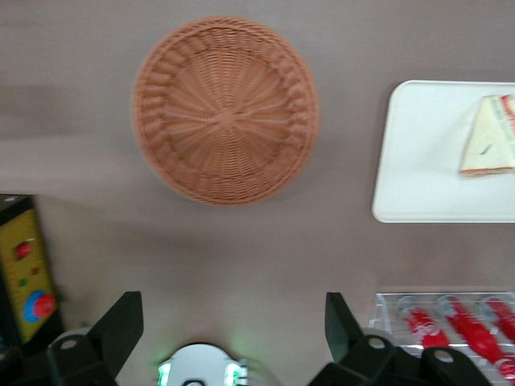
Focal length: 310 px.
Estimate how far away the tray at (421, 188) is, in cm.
59.8
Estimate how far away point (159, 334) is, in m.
0.690
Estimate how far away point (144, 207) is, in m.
0.588
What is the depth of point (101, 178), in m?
0.565
